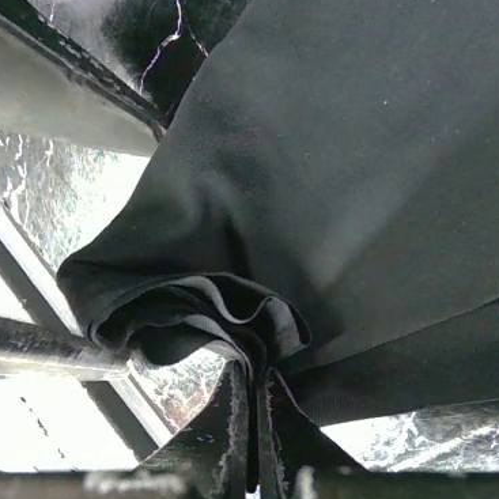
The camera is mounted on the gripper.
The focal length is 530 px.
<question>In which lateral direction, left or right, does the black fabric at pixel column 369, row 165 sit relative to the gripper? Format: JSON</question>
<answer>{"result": "right"}</answer>
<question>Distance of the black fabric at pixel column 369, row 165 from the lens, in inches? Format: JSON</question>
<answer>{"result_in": 4}</answer>
